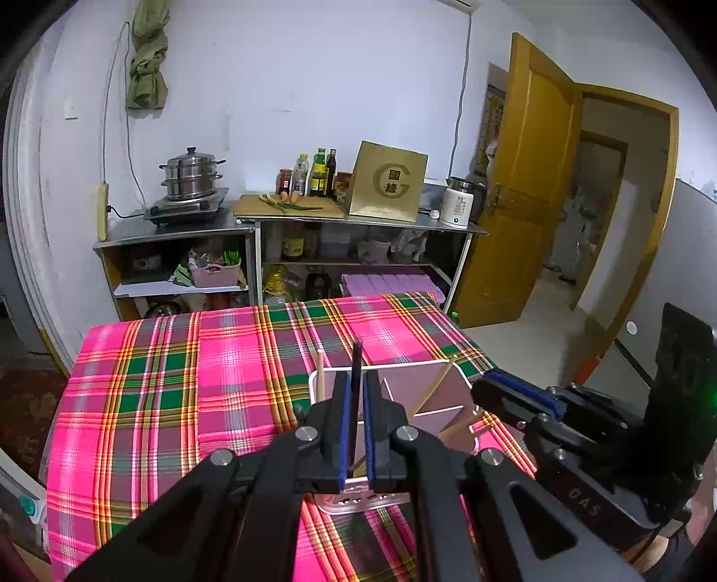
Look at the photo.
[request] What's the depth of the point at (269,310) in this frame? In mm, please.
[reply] 521 millimetres
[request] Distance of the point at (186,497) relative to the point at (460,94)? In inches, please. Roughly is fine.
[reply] 74 inches
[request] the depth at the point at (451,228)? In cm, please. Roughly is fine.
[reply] 117 centimetres
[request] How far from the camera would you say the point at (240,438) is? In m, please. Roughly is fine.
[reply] 0.29 metres
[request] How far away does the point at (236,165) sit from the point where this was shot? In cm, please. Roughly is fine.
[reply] 117 centimetres
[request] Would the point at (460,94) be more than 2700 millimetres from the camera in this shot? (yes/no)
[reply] no
